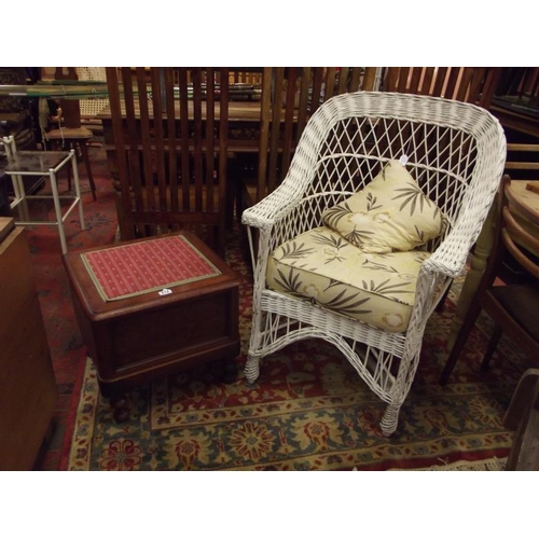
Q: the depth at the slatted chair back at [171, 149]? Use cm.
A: 231.4 centimeters.
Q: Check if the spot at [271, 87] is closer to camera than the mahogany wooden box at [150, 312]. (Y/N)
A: N.
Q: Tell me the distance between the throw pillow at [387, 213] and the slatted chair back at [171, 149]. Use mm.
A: 823 millimeters.
